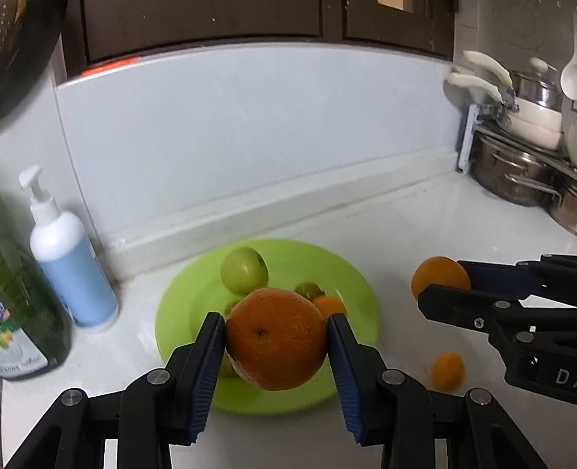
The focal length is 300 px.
Input: how far apart the spot at pixel (449, 367) and the green plate near (355, 288)
In millimeters, please. A rough figure will do.
Output: 130 millimetres
Input: What depth would a depth sensor at the camera report for the green apple near (245, 270)? In millimeters, please. A rough figure will do.
Output: 295 millimetres
Input: Tell me the distance between the small orange near (329, 304) and the counter near (451, 224). In millimeters, please. A rough figure will do.
Output: 302 millimetres
Input: With the green plate near (355, 288) as zero, what's the depth of the counter near (451, 224)? In millimeters, please. A rough figure will do.
Output: 132 millimetres
Input: As seen in the photo, which lies farther from the camera: the spot at pixel (378, 33) or the spot at pixel (449, 367)?
Output: the spot at pixel (378, 33)
Input: Which has the larger depth value, the small orange near (329, 304) or the spot at pixel (187, 147)?
Output: the spot at pixel (187, 147)
Input: For this image, determine the depth of the spot at pixel (299, 354). In millimeters, please. A rough figure will do.
Output: 101 millimetres
Input: Nearer to camera: the spot at pixel (274, 97), or the spot at pixel (388, 5)?
Output: the spot at pixel (274, 97)
